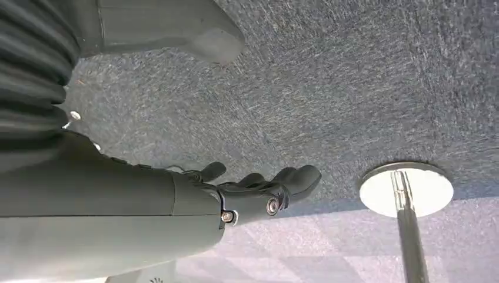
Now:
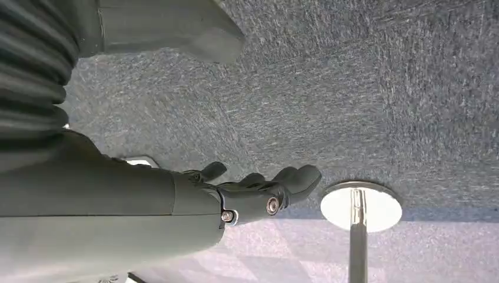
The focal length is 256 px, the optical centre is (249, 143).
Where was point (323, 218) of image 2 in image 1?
[365, 207]
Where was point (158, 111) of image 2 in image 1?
[181, 119]
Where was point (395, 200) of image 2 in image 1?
[444, 177]
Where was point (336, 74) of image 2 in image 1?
[359, 49]
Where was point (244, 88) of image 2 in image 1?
[263, 81]
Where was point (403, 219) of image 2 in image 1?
[455, 198]
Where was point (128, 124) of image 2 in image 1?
[154, 137]
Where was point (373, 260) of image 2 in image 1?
[427, 248]
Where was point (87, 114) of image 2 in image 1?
[115, 133]
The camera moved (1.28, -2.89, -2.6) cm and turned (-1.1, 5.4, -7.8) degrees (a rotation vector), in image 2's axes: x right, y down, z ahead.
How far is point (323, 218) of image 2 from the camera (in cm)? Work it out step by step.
In image 1: (365, 207)
Lens distortion: small
Without the rotation = (365, 207) rotated by (1.1, -5.4, 7.8) degrees = (328, 213)
Disparity in x = 328 - 323 = 5 px, too small to triangulate
Depth ≈ 118.6 cm
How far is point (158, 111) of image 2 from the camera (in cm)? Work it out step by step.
In image 1: (181, 119)
Lens distortion: small
Without the rotation = (181, 119) rotated by (1.1, -5.4, 7.8) degrees = (159, 102)
Disparity in y = 102 - 111 = -9 px, too small to triangulate
Depth ≈ 97.2 cm
